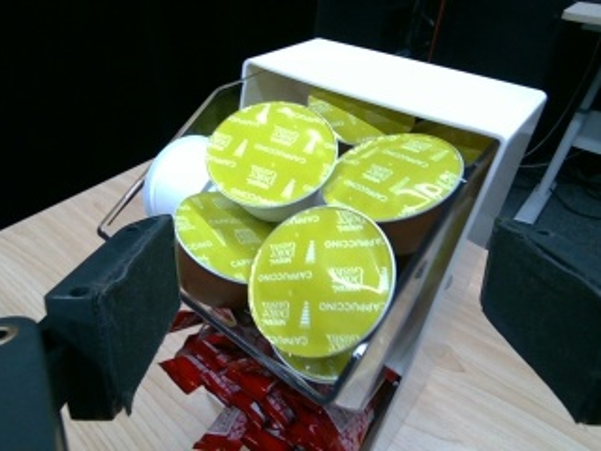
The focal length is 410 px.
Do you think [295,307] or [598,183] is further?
[598,183]

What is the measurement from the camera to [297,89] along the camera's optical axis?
0.223m

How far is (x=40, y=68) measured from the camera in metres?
0.968

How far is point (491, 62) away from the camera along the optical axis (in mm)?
1494

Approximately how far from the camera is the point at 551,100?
1.624 meters

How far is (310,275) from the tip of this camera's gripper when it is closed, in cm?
2.8

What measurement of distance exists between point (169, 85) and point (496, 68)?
114.3cm

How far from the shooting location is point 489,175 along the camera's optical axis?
0.162 meters

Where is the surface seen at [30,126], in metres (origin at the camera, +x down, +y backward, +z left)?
(-0.249, -1.012, 0.680)

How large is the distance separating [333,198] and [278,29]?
4.609ft

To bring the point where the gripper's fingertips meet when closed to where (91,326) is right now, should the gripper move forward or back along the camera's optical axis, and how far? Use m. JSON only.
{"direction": "back", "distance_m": 0.048}

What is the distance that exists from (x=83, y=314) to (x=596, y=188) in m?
2.166

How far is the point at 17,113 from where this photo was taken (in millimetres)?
978

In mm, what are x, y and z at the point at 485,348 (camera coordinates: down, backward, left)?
(113, -376, -170)

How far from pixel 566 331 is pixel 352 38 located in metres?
1.511

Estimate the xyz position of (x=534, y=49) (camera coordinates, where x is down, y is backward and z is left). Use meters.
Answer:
(-0.568, -1.320, -0.756)

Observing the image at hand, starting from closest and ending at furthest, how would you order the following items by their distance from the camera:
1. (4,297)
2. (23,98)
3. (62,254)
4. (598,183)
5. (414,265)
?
(414,265) → (4,297) → (62,254) → (23,98) → (598,183)

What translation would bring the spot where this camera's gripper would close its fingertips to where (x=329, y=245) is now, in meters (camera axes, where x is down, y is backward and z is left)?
(-0.002, -0.029, -0.003)

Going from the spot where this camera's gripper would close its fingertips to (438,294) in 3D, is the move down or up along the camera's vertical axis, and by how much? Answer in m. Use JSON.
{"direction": "down", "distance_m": 0.023}

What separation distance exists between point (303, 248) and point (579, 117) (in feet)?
5.590

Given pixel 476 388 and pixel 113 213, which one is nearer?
pixel 113 213

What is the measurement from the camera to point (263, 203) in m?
0.153

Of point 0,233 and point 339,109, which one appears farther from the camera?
point 0,233

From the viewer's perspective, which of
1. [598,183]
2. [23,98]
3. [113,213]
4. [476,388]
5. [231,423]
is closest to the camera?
[113,213]

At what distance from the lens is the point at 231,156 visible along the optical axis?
0.538 feet

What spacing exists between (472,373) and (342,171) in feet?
0.907

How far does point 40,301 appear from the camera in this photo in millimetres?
398
